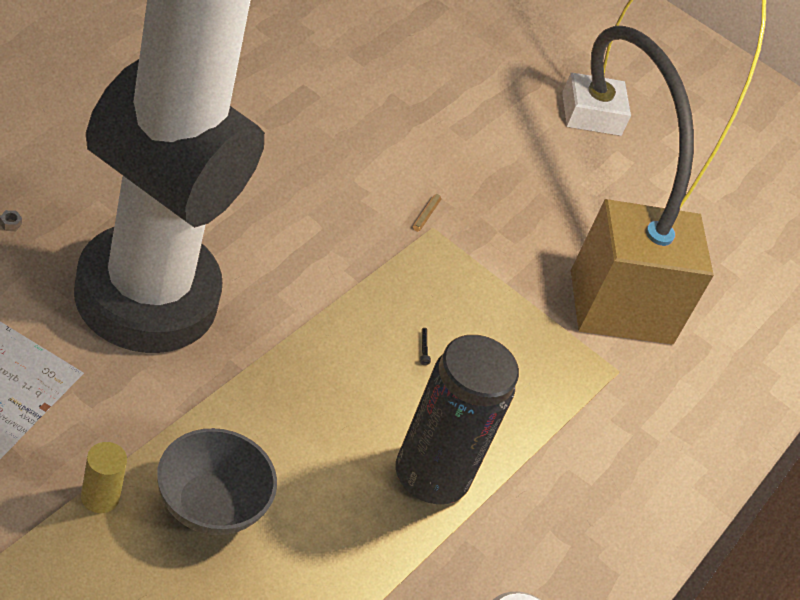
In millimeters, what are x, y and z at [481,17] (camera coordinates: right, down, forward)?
(86, -298, 1699)

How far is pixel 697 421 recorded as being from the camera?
1.401m

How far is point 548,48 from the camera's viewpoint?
1692mm

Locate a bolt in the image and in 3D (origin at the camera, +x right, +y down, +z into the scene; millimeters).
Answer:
(425,356), at (22, 48, 1359)

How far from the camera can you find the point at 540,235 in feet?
4.939

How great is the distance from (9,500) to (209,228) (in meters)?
0.330

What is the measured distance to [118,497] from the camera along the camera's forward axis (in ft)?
3.919

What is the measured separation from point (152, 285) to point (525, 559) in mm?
365

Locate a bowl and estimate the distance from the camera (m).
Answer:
(216, 481), 1.234 m

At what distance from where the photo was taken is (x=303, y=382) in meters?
1.321

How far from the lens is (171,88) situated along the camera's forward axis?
1.121 m

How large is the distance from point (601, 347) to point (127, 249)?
0.436 metres

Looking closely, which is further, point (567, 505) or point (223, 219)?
point (223, 219)

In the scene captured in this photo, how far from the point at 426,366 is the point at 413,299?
74 mm

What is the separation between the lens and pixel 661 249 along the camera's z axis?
1.384m

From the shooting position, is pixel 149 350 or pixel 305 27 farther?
pixel 305 27

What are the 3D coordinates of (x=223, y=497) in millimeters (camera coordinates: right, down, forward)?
(-134, 150, 1226)

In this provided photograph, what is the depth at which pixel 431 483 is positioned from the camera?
4.092ft

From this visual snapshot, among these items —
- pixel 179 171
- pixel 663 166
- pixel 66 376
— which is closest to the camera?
pixel 179 171
